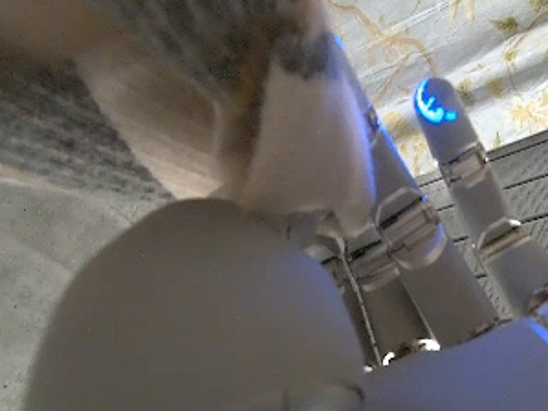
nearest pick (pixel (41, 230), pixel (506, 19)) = pixel (506, 19)
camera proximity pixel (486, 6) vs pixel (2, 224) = pixel (486, 6)
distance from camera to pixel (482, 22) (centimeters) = 56.9
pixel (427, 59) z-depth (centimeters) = 63.2
